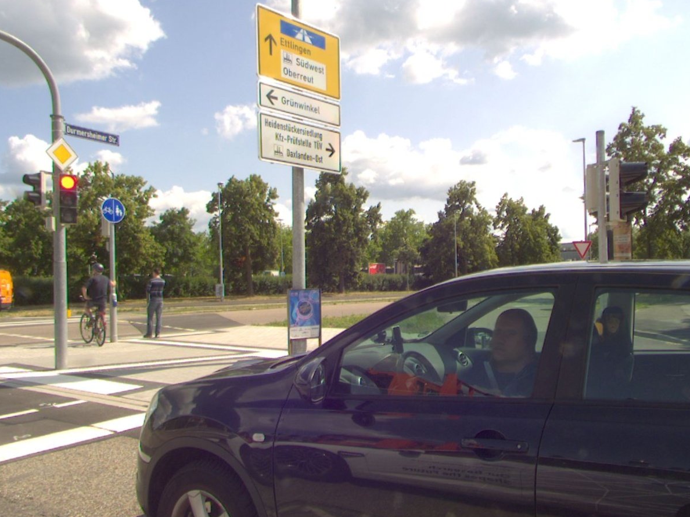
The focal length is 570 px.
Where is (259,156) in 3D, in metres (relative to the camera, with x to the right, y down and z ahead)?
(-1.43, -1.65, 9.71)

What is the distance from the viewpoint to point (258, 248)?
48467mm

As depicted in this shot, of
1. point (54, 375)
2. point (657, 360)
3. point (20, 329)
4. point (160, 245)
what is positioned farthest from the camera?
point (160, 245)

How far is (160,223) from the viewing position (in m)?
51.3

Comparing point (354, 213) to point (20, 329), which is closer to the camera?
point (20, 329)

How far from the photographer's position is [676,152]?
33600 mm

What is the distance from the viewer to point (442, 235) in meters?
65.3

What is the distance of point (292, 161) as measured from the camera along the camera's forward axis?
401 inches

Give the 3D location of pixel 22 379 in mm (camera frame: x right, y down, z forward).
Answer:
(-4946, 1795, 8955)

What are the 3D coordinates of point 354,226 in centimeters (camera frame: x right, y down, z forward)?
(93, -285, 5267)

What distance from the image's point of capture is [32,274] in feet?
169

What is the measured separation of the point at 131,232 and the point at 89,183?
4.67 metres

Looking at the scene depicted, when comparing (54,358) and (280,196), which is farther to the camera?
(280,196)

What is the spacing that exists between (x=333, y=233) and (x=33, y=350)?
38998 mm

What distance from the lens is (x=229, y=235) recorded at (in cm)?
4712

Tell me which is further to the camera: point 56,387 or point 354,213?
point 354,213

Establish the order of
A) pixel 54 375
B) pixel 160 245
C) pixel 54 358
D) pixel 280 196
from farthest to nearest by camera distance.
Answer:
pixel 280 196 → pixel 160 245 → pixel 54 358 → pixel 54 375

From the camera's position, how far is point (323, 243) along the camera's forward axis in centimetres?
5584

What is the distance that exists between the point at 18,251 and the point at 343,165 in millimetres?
56750

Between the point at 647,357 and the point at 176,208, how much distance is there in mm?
50150

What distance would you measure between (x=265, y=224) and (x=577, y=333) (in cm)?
4551

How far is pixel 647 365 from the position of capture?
9.53ft

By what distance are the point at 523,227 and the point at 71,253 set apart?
52624mm
